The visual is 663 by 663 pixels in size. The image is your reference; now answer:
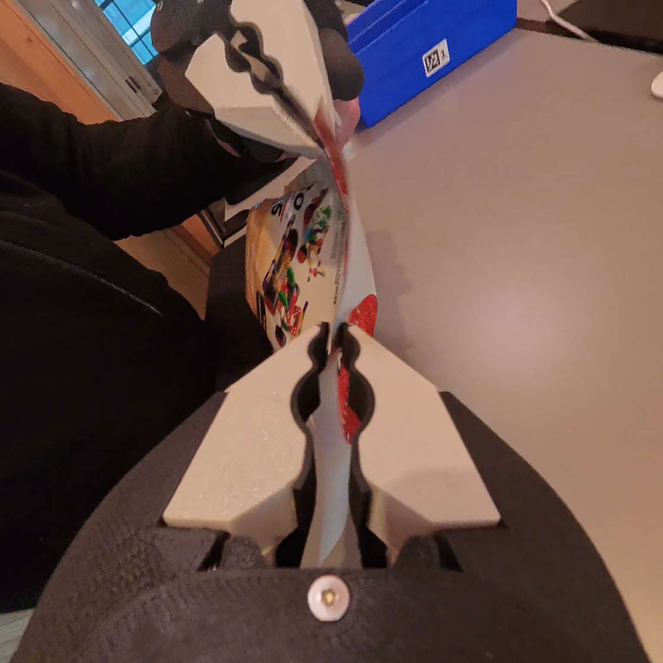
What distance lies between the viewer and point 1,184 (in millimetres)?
291

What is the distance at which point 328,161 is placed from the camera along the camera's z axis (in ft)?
0.498

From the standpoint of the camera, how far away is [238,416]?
3.33 inches

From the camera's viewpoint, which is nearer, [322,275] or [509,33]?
[322,275]

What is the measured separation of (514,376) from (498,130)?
0.349 meters

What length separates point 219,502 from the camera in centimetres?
6.4

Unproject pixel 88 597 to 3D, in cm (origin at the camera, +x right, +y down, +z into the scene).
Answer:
(-3.7, 4.1, 4.9)

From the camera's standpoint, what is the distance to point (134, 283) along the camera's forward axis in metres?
0.337

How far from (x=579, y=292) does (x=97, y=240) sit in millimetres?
416

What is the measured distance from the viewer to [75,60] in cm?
381.5

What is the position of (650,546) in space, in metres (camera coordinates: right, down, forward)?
(0.165, 0.112, 0.168)

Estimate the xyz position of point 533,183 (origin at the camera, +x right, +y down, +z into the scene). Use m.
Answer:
(0.205, -0.147, 0.364)

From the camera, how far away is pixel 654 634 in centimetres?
14.9

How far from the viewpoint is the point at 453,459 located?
7.3cm

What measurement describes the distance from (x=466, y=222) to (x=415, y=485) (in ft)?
1.201

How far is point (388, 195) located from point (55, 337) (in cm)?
40.5

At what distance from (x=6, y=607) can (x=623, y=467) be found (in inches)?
16.99

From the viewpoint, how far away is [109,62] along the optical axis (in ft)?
14.446

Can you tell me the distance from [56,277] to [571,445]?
38.4 centimetres
